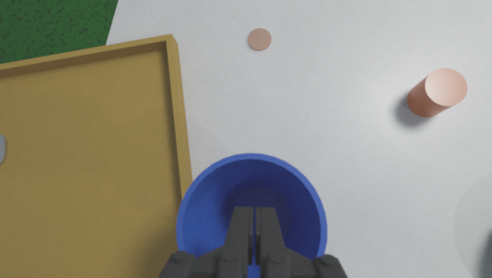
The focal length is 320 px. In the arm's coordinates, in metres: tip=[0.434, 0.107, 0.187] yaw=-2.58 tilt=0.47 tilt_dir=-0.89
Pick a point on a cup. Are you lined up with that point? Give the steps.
Cup: at (252, 190)
Spot straight below the gripper: (263, 212)
Gap right in the picture ≈ -0.008 m
Gap up in the picture ≈ 0.014 m
Picture right, in the arm's axes = (cos(yaw), sin(yaw)) = (cos(-2.58), sin(-2.58)) = (-0.846, -0.533)
Picture up, in the arm's axes = (-sin(yaw), cos(yaw)) = (0.533, -0.846)
Move = gap right · picture right + gap up · picture up = -0.008 · (-0.846, -0.533) + 0.014 · (0.533, -0.846) = (0.014, -0.008) m
Target = tip + move = (0.434, 0.107) + (0.014, -0.008) = (0.448, 0.099) m
Length of the move = √(0.014² + (-0.008)²) = 0.016 m
Lined up (within 0.02 m)? 0.016 < 0.02, so yes
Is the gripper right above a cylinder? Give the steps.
Cylinder: at (437, 92)
Spot straight below the gripper: (263, 212)
Gap right in the picture ≈ 0.113 m
Gap up in the picture ≈ 0.078 m
Picture right, in the arm's axes = (cos(yaw), sin(yaw)) = (cos(-2.58), sin(-2.58)) = (-0.846, -0.533)
Picture up, in the arm's axes = (-sin(yaw), cos(yaw)) = (0.533, -0.846)
Move = gap right · picture right + gap up · picture up = 0.113 · (-0.846, -0.533) + 0.078 · (0.533, -0.846) = (-0.054, -0.126) m
Target = tip + move = (0.434, 0.107) + (-0.054, -0.126) = (0.380, -0.019) m
Length of the move = √((-0.054)² + (-0.126)²) = 0.137 m
Lined up (within 0.02 m)? 0.137 ≥ 0.02, so no
